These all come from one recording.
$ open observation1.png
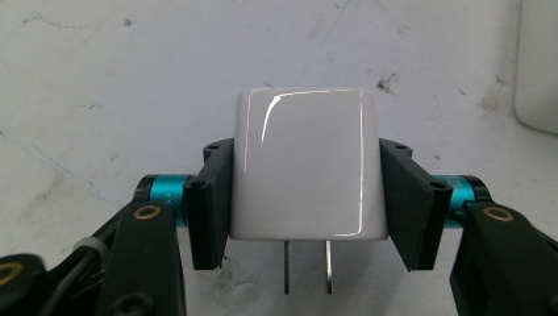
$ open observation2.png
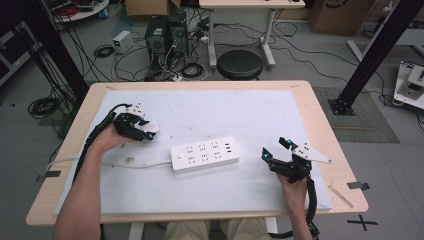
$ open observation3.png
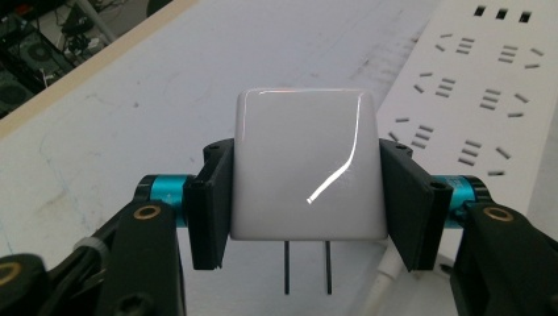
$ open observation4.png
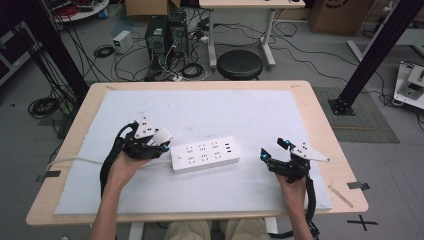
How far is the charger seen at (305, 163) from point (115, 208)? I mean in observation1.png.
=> 104 millimetres
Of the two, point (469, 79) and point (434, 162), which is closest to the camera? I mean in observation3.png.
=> That's point (434, 162).
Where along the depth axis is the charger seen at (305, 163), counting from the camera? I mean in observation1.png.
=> About 78 millimetres.
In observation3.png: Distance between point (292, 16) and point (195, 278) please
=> Looks like 266 millimetres.
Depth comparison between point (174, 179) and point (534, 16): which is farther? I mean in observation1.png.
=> Farther: point (534, 16)
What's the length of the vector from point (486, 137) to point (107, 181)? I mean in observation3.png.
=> Roughly 270 millimetres.
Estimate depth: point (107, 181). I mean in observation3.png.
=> Roughly 235 millimetres.
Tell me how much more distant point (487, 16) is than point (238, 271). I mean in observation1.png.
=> Roughly 34 millimetres farther from the camera.
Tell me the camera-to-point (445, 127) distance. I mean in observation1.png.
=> Its depth is about 135 millimetres.
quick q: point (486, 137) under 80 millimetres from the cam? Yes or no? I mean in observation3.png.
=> No
